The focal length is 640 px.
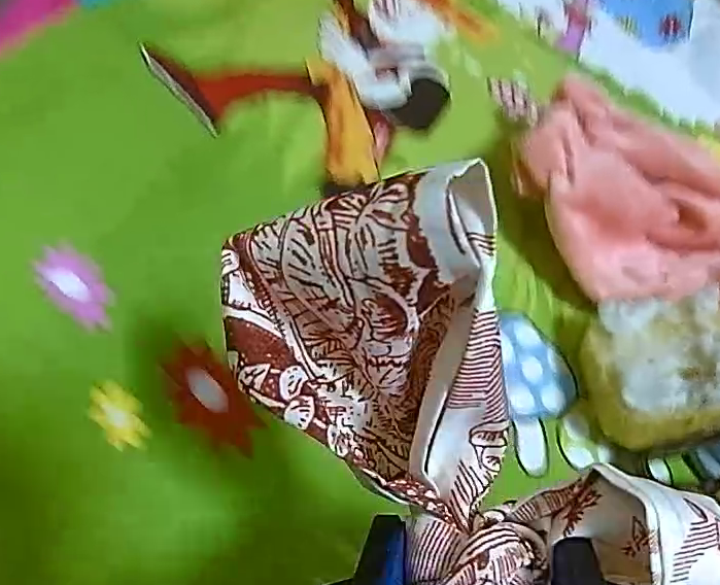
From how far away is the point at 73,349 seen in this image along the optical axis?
0.490 ft

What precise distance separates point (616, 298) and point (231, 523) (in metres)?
0.178

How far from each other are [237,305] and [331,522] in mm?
85

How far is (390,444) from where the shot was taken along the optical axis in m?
0.114

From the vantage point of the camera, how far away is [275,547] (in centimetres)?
16.3

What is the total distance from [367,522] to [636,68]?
0.431 meters

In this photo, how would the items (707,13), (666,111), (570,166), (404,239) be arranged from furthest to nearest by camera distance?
(707,13)
(666,111)
(570,166)
(404,239)

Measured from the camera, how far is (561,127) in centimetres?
25.0

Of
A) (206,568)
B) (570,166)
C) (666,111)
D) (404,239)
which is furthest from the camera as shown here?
(666,111)

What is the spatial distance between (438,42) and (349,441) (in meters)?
0.284

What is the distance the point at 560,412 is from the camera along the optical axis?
22.7 cm

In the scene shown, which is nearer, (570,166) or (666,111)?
(570,166)

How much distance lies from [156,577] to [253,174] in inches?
5.50

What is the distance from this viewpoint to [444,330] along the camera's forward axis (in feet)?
0.345

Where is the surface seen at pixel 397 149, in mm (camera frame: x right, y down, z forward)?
(15, -62, 272)

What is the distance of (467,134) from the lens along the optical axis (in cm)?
30.0

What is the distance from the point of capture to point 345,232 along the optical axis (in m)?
0.107

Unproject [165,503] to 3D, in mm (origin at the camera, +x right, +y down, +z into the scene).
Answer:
(-52, 52, 152)

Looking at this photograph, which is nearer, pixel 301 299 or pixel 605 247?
pixel 301 299

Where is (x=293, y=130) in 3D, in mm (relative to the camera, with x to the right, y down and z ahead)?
(-28, -65, 250)

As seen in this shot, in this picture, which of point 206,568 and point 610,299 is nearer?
point 206,568

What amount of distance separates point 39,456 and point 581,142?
23.4 centimetres

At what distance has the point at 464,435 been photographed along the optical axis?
110 mm
